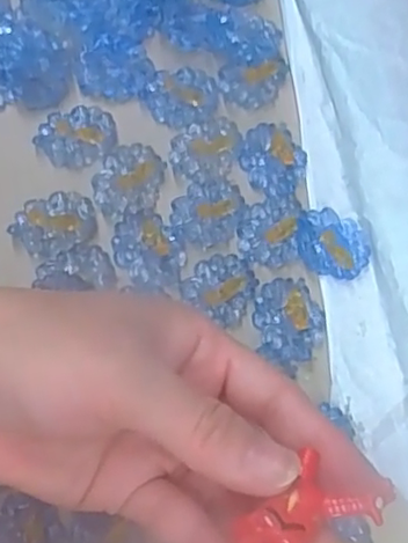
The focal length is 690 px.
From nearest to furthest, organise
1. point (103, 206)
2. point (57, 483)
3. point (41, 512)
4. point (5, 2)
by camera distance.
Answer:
1. point (57, 483)
2. point (41, 512)
3. point (103, 206)
4. point (5, 2)

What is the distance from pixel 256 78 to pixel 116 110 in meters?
0.073

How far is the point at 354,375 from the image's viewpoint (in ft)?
1.012

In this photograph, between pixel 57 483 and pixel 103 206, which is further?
pixel 103 206

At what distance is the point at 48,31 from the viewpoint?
1.101 ft

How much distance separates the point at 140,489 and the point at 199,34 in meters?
0.233

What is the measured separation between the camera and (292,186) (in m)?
0.337

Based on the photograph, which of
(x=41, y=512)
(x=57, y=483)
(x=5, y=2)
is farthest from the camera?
(x=5, y=2)

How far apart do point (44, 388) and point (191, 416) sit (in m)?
0.040

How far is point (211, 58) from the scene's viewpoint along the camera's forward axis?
0.351 meters

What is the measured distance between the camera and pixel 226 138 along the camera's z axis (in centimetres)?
33.8

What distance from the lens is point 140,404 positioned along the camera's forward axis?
18.5 centimetres

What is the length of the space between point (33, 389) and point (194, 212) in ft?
0.522

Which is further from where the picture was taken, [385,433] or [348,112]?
[348,112]

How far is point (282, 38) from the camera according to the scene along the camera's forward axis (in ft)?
1.149

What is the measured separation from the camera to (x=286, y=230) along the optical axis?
1.051ft

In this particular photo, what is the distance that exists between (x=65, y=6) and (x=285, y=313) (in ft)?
0.597

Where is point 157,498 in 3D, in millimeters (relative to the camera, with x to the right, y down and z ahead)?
(-14, 70, 209)

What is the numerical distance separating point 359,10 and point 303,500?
263mm

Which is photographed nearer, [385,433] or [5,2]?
[385,433]

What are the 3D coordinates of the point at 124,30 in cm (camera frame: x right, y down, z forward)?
(-4.0, -12.0, 34.6)

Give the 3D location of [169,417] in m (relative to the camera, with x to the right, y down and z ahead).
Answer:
(-0.009, 0.040, 0.187)

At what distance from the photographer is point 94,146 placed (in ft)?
1.095
